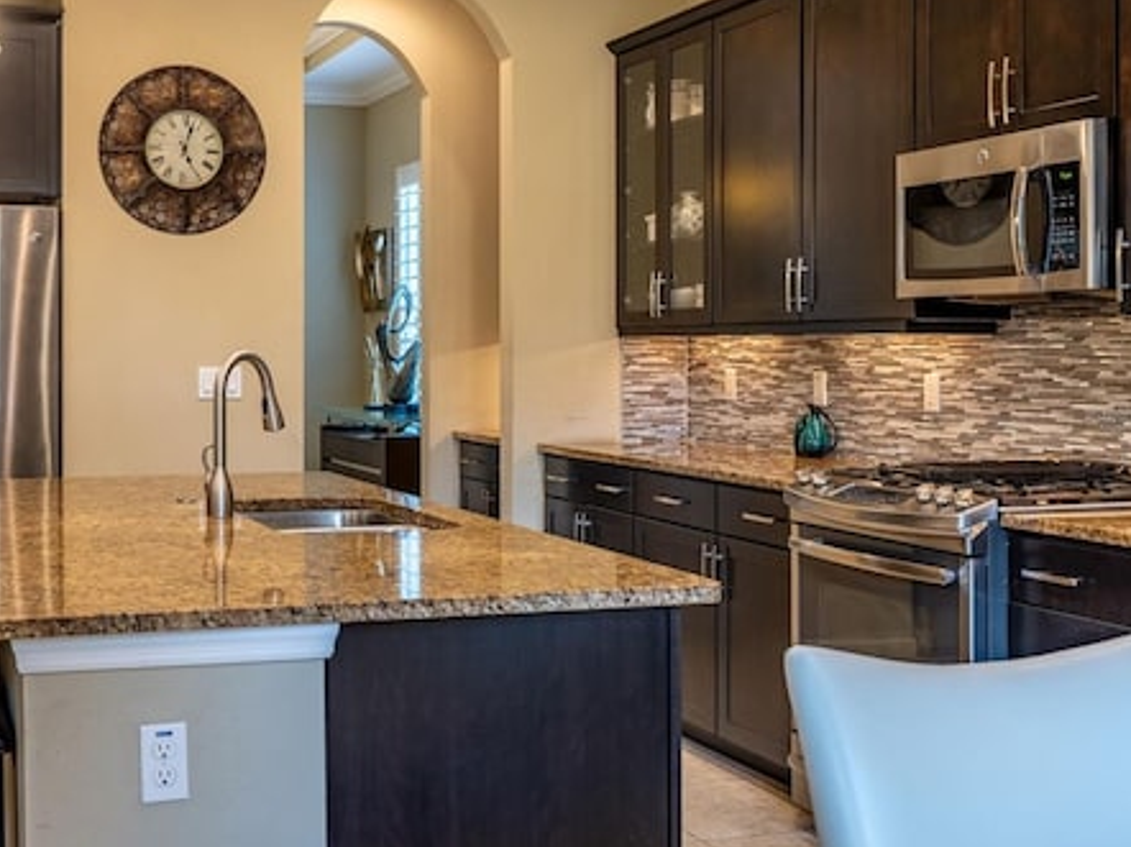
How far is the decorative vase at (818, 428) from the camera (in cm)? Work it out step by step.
Edge pixels: (814, 403), (814, 459)
Physical size ≈ 17.9 cm
Size in the image = 459 - 403 = 56 px
Focal length ≈ 1510 px
Distance = focal length * physical size / size in the image = 1510 * 17.9 / 56 = 482.7 cm
